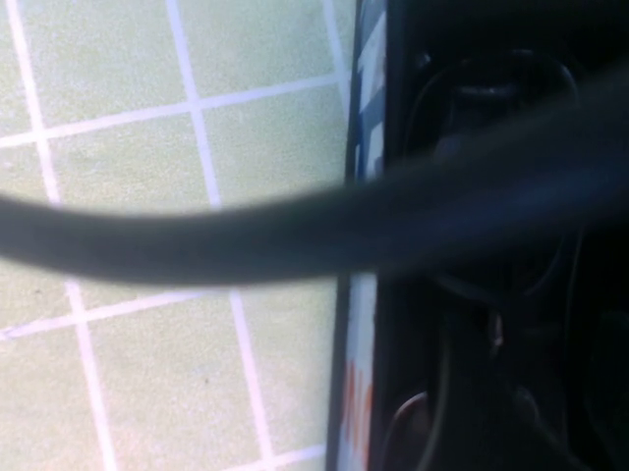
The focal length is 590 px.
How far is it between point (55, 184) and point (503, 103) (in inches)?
4.49

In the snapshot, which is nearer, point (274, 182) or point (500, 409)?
point (500, 409)

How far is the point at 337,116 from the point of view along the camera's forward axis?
16.3 centimetres

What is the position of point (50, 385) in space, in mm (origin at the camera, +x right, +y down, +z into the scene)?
(-67, 35, 154)

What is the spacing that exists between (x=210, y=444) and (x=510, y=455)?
10.4 centimetres

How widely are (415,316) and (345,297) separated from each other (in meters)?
0.02

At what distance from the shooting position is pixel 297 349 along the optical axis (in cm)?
16.0

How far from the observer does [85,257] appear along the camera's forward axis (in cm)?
15.4

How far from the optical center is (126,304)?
156 mm

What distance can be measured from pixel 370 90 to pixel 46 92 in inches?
3.31

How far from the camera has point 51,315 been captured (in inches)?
6.08

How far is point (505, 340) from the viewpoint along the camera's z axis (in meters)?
0.15

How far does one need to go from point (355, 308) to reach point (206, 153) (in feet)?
0.19

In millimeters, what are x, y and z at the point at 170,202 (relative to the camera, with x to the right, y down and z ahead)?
(-38, -12, 158)

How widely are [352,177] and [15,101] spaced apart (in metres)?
0.09

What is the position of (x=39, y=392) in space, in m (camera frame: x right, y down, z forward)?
(-0.070, 0.037, 0.154)

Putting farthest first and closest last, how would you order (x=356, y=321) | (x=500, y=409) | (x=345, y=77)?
(x=345, y=77) > (x=356, y=321) > (x=500, y=409)

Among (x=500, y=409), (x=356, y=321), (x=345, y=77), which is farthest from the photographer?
(x=345, y=77)

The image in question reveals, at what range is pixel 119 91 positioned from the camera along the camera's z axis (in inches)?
6.20

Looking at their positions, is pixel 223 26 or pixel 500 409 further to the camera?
pixel 223 26

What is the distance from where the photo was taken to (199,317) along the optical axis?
0.16 meters

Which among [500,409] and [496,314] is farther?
[496,314]

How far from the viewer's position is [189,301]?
0.16 meters
